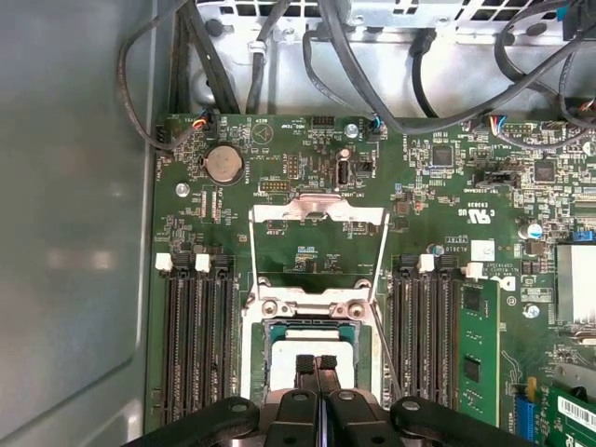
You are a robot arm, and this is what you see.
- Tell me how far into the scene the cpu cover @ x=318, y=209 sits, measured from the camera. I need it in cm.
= 19.9
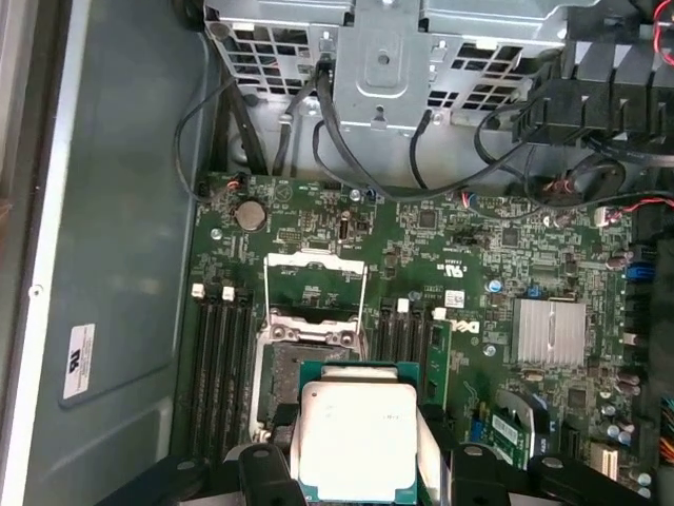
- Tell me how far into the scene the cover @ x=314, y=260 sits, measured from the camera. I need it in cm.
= 28.9
